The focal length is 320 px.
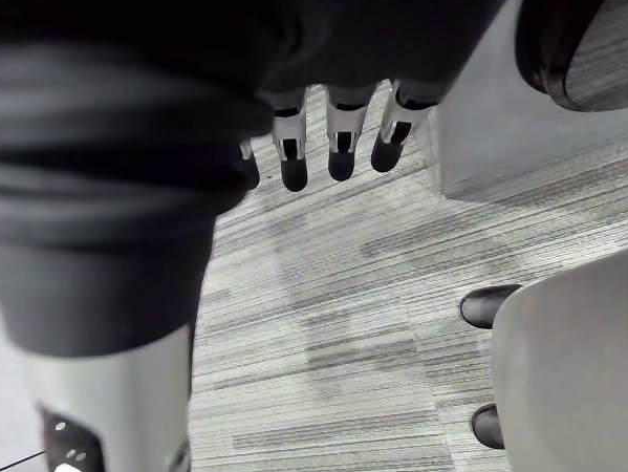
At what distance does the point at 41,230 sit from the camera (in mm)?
41

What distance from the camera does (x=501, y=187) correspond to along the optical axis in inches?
22.53

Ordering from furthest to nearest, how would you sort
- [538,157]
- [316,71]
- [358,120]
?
[538,157], [358,120], [316,71]

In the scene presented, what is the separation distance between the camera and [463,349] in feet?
1.83

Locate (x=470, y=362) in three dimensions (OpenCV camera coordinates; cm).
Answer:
(26.8, 21.8, 55.3)

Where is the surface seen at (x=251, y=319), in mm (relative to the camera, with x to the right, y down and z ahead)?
(-144, 189, 713)

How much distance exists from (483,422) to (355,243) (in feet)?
1.22

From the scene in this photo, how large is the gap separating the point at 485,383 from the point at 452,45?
2.015ft

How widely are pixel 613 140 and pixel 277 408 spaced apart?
2.544ft

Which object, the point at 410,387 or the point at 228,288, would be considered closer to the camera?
the point at 410,387

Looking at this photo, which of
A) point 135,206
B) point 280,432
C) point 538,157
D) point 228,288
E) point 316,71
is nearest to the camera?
point 135,206

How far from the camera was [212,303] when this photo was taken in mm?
754

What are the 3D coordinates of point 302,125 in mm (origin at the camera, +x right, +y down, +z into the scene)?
(-5, -47, 137)

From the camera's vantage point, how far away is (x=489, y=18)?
64 millimetres

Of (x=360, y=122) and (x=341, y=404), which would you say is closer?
(x=360, y=122)

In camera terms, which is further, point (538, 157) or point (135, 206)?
point (538, 157)

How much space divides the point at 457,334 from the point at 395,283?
13.4 centimetres

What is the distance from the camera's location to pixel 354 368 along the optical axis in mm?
619

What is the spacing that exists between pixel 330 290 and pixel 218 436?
1.404 feet

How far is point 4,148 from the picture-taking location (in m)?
0.04

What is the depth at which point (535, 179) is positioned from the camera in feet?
1.82

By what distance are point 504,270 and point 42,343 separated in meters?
0.63

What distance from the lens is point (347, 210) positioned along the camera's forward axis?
66.5 cm
